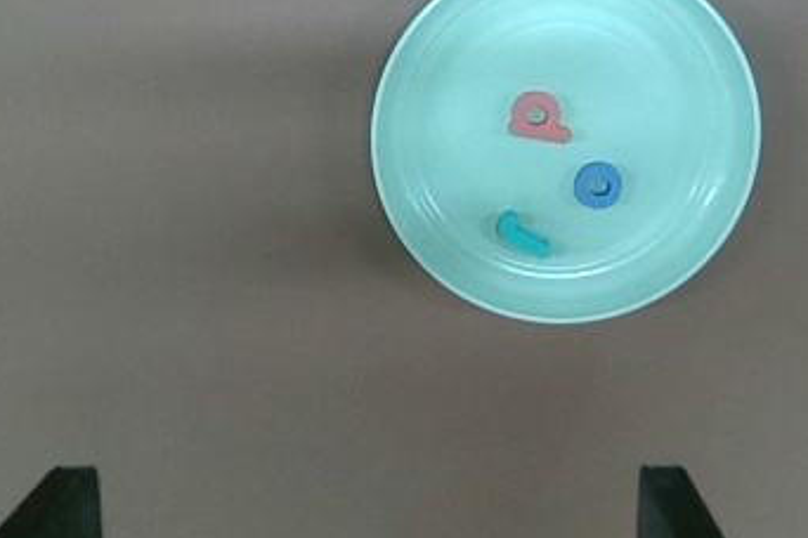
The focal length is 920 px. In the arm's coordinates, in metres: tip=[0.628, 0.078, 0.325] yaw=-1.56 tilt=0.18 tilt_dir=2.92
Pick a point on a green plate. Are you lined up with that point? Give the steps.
Green plate: at (447, 60)
Going straight down, the gripper lands at: (436, 93)
Gap right in the picture: about 0.007 m
Gap up in the picture: about 0.017 m
Picture right, in the arm's axes = (cos(yaw), sin(yaw)) = (cos(-1.56), sin(-1.56)) = (0.011, -1.000)
Picture up, in the arm's axes = (-sin(yaw), cos(yaw)) = (1.000, 0.011)
Move = gap right * picture right + gap up * picture up = 0.007 * (0.011, -1.000) + 0.017 * (1.000, 0.011) = (0.017, -0.007) m
Target = tip + move = (0.628, 0.078) + (0.017, -0.007) = (0.645, 0.071) m
Distance to move = sqrt(0.017^2 + (-0.007)^2) = 0.018 m
Lined up (within 0.02 m)? 0.018 < 0.02, so yes
